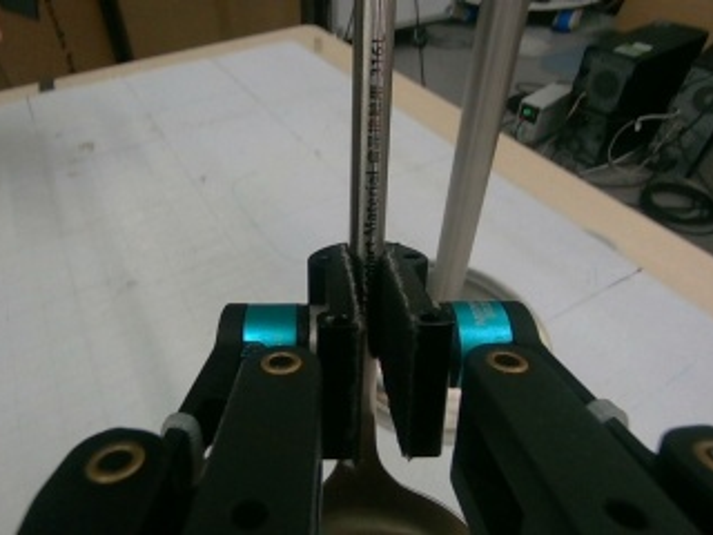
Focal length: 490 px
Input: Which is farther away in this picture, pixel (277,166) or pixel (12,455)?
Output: Pixel (277,166).
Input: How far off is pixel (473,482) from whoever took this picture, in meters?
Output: About 0.069 metres.
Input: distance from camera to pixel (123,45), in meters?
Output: About 1.738 metres.
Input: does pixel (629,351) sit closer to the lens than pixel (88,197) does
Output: Yep.
